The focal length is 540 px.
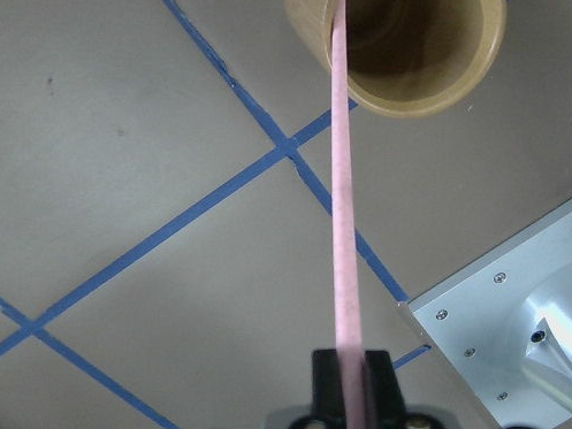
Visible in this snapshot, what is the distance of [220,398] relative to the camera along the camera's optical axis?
0.496 metres

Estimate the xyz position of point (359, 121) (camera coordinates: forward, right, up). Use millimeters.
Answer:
(379, 53, 67)

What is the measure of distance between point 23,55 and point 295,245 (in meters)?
0.227

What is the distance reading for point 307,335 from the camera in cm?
47.3

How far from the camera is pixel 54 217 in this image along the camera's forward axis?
383 millimetres

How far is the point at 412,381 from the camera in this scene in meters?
0.523

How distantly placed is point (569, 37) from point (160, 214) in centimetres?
32.0

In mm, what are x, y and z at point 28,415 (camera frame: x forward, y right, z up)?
(472, -219, -171)

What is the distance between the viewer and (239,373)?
1.587 ft

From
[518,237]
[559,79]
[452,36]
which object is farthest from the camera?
[518,237]

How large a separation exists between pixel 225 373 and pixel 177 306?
0.086 meters

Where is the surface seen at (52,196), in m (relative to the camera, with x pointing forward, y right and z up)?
(0.375, -0.160, 0.013)

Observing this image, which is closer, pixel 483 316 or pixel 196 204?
pixel 196 204

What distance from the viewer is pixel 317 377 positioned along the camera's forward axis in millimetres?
142

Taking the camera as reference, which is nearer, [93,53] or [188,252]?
[93,53]

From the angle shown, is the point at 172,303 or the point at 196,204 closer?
the point at 196,204

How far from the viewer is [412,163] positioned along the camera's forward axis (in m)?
0.402

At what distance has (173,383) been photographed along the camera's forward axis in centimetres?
47.7

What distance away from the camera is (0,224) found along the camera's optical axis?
0.380 metres

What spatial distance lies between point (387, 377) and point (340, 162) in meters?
0.078

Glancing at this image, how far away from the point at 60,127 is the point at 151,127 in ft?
0.186

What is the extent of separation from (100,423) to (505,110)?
1.414ft

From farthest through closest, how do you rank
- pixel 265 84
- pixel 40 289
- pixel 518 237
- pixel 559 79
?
pixel 518 237
pixel 40 289
pixel 559 79
pixel 265 84
